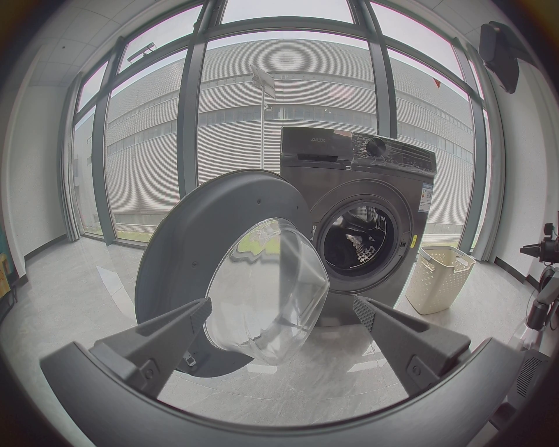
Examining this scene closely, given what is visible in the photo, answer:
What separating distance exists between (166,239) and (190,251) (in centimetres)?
2.9

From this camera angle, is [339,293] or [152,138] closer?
[339,293]

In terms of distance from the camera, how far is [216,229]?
0.177m

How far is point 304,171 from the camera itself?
0.431 m

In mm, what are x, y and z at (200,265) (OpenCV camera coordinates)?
(-94, 51, 166)

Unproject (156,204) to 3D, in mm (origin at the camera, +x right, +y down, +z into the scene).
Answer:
(-1159, -180, 1195)

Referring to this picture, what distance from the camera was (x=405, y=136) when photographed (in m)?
0.851

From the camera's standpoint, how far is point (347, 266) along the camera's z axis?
60.2cm

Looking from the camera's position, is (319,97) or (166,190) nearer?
(319,97)

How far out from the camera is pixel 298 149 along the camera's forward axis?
406 mm

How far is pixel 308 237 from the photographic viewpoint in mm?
418

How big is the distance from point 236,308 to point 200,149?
1.226 meters

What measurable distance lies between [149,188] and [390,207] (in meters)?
1.789

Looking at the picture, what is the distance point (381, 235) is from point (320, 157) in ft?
1.337

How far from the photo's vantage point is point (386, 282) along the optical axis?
21.20 inches

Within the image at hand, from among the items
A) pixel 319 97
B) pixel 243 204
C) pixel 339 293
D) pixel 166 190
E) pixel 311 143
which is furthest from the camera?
pixel 166 190

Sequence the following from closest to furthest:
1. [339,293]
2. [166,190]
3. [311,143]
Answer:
1. [311,143]
2. [339,293]
3. [166,190]

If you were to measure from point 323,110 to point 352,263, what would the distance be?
1034 millimetres

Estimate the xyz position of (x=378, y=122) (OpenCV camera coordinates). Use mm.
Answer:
(759, -765, 888)

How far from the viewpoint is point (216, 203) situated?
0.565ft

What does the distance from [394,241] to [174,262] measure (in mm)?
652

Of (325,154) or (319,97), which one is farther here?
(319,97)

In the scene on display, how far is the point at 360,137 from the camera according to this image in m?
0.390
